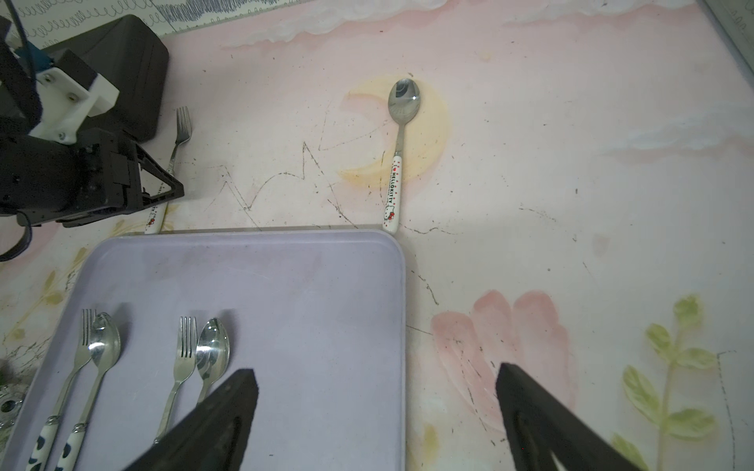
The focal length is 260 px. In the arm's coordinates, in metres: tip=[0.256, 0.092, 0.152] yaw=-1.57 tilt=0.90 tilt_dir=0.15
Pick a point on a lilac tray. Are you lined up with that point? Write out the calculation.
Lilac tray: at (318, 305)
Spot straight below the gripper: (405, 368)
Offset right in the image ≈ -0.080 m
Offset up in the image ≈ 0.049 m
Image right, in the arm's axes = (cos(yaw), sin(yaw)) = (cos(-1.57), sin(-1.57)) = (0.001, -1.000)
Image up, in the arm's axes = (-sin(yaw), cos(yaw)) = (1.000, 0.001)
Move = offset right × image right + offset up × image up = -0.080 × (0.001, -1.000) + 0.049 × (1.000, 0.001) = (0.049, 0.080) m
Target = tip + move = (0.256, 0.092) + (0.049, 0.080) = (0.305, 0.172) m
Length of the move = √(0.049² + 0.080²) = 0.094 m
Lined up (within 0.02 m)? 0.094 ≥ 0.02, so no
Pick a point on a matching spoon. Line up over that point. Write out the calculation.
Matching spoon: at (397, 155)
Spot straight below the gripper: (405, 368)
Offset right in the image ≈ 0.001 m
Offset up in the image ≈ 0.191 m
Image right, in the arm's axes = (cos(yaw), sin(yaw)) = (cos(-1.57), sin(-1.57)) = (0.001, -1.000)
Image up, in the arm's axes = (-sin(yaw), cos(yaw)) = (1.000, 0.001)
Move = offset right × image right + offset up × image up = 0.001 × (0.001, -1.000) + 0.191 × (1.000, 0.001) = (0.191, -0.001) m
Target = tip + move = (0.256, 0.092) + (0.191, -0.001) = (0.447, 0.091) m
Length of the move = √(0.191² + (-0.001)²) = 0.191 m
Already lined up (within 0.02 m)? 0.191 ≥ 0.02, so no
